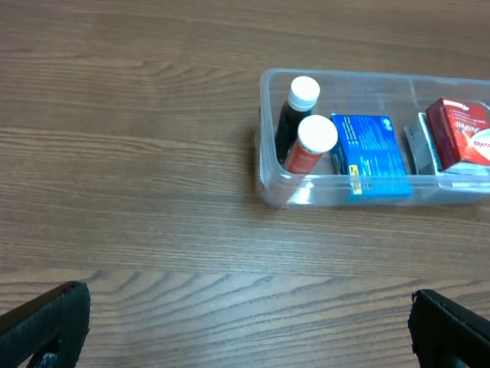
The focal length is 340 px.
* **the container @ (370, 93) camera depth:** 15.7 inches
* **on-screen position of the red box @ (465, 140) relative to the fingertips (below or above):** above
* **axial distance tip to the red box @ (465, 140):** 11.6 inches
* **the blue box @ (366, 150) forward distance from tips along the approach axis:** 12.2 inches
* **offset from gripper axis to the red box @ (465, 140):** right by 9.8 inches and down by 2.1 inches
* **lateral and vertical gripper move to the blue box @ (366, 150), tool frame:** right by 5.5 inches and down by 2.8 inches
